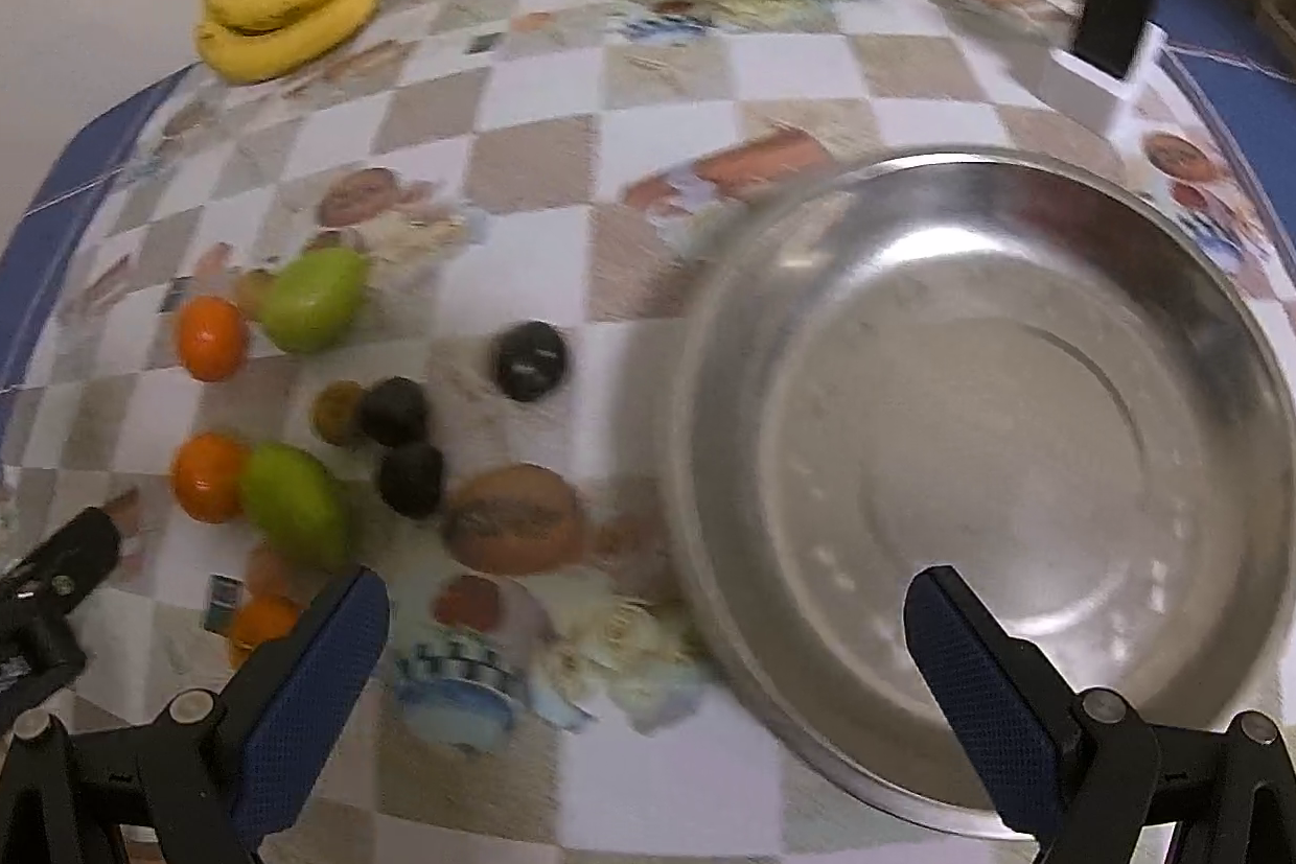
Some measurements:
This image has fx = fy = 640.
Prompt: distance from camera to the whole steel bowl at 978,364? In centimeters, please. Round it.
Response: It's 21 cm away.

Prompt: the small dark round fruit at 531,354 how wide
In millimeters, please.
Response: About 27 mm.

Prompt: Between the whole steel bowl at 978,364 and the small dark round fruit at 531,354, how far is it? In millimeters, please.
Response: Around 159 mm.

